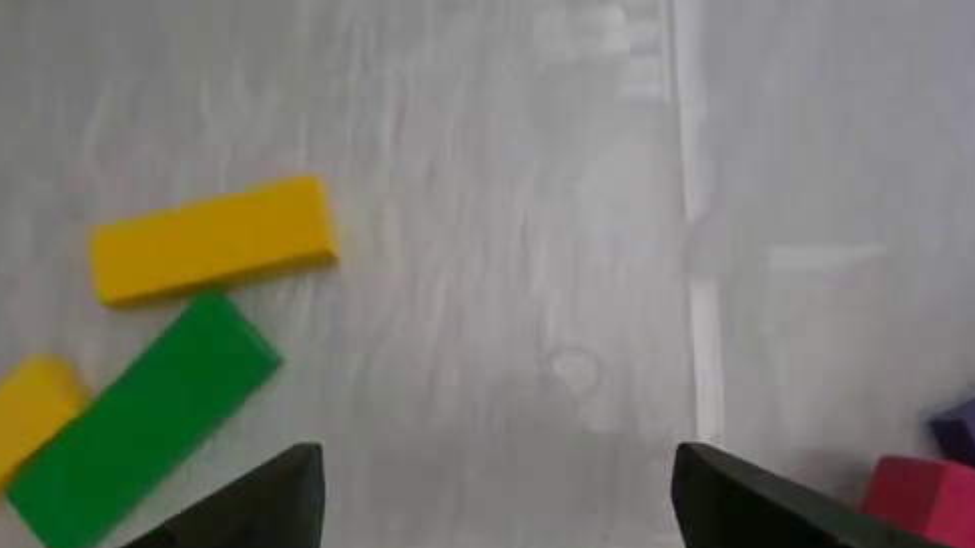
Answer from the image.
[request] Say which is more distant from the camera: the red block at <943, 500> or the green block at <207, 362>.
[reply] the green block
